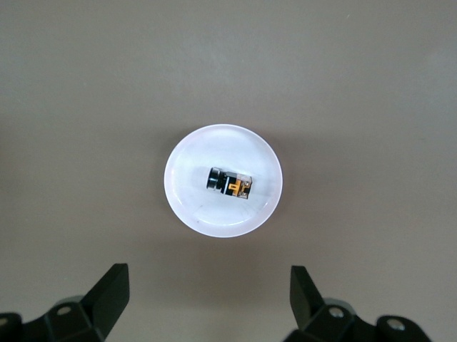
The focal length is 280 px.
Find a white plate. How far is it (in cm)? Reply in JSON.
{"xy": [229, 147], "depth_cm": 43.4}
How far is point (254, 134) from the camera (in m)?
0.411
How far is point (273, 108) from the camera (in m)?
0.420
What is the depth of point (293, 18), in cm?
38.9
